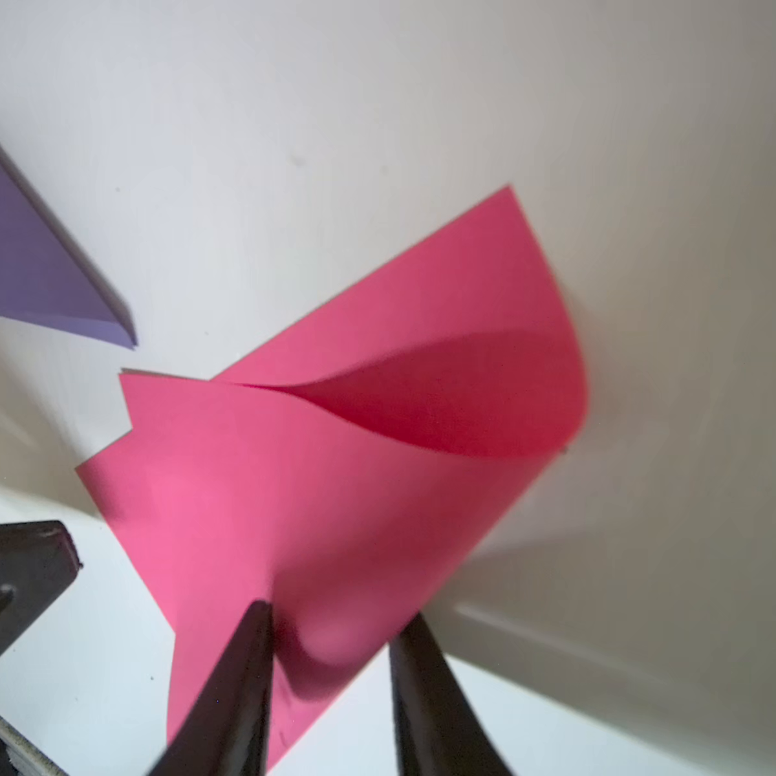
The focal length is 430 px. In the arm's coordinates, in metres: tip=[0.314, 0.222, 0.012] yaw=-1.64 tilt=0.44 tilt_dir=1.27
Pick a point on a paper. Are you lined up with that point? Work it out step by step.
Paper: pixel (310, 480)
Going straight down, the gripper lands at: (327, 629)
Offset right in the picture: about -0.004 m
Offset up in the picture: about 0.034 m
Picture right, in the arm's axes = (cos(yaw), sin(yaw)) = (cos(-1.64), sin(-1.64)) = (-0.069, -0.998)
Picture up, in the arm's axes = (-sin(yaw), cos(yaw)) = (0.998, -0.069)
Move = offset right * picture right + offset up * picture up = -0.004 * (-0.069, -0.998) + 0.034 * (0.998, -0.069) = (0.034, 0.002) m
New position = tip + move = (0.314, 0.222) + (0.034, 0.002) = (0.348, 0.224) m
Length of the move = sqrt(0.034^2 + 0.002^2) = 0.034 m
Lined up (within 0.02 m)? 0.034 >= 0.02, so no
